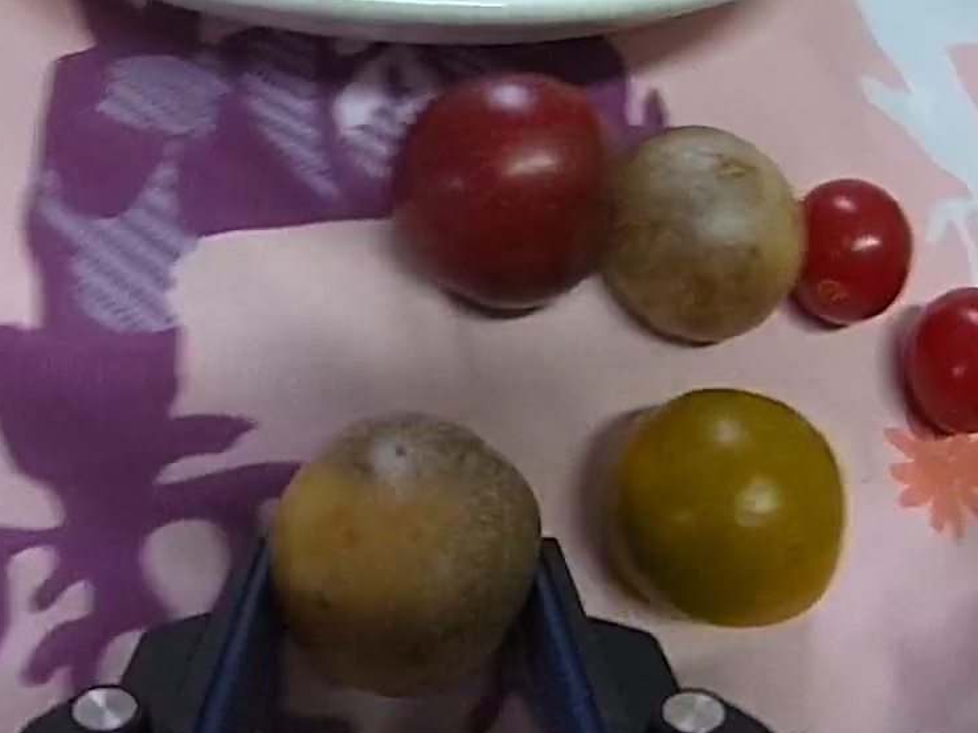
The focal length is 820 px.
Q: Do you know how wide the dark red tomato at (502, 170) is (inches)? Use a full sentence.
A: The true width of the dark red tomato at (502, 170) is 1.4 in.
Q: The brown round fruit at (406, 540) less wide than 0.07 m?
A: Yes.
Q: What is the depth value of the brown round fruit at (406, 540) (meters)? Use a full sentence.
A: The camera is separated from the brown round fruit at (406, 540) by 0.104 m.
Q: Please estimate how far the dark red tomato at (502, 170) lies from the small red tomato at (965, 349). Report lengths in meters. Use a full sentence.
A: From the dark red tomato at (502, 170) to the small red tomato at (965, 349) it is 0.104 m.
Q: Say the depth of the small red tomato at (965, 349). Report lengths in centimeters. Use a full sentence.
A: The small red tomato at (965, 349) is at a depth of 13.6 cm.
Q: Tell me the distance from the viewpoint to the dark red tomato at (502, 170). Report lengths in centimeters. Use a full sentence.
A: The dark red tomato at (502, 170) has a depth from the camera of 12.4 cm.
